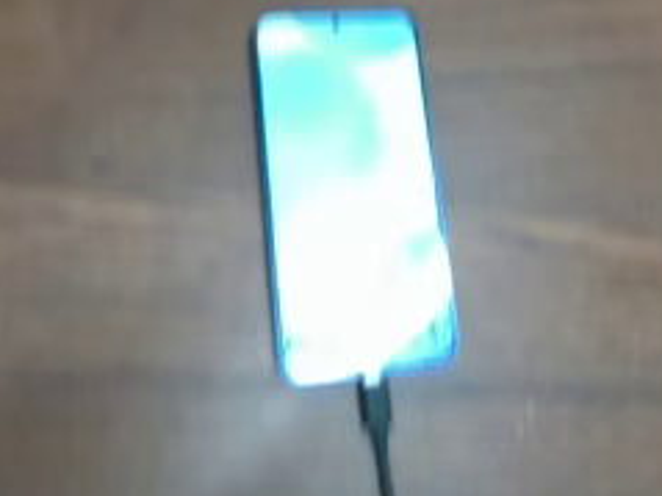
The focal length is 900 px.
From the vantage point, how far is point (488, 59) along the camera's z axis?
1.363 ft

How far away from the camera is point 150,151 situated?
0.385m

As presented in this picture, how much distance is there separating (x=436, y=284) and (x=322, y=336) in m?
0.053

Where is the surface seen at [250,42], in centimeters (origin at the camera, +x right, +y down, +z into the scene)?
(-3.5, -9.2, 40.0)

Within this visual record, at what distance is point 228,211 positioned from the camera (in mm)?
385

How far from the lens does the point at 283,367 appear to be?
0.372 m

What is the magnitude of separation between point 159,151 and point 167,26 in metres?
0.057

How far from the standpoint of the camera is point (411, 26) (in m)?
0.401

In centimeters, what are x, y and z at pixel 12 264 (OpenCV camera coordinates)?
(-12.6, 0.6, 36.9)

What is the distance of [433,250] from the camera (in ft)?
1.263

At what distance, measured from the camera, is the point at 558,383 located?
39.2cm

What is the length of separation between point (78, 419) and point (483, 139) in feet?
0.682

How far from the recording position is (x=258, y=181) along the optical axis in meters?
0.389

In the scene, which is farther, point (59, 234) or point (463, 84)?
point (463, 84)

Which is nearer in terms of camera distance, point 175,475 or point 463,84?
point 175,475

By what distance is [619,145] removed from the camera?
417 millimetres

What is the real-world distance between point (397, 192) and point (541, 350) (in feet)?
0.307

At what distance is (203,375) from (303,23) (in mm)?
157

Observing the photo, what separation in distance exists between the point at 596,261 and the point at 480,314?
0.061 metres

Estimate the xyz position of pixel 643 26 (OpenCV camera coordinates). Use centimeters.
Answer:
(15.6, -11.0, 43.1)

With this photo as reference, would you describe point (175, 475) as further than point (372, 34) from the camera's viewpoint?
No
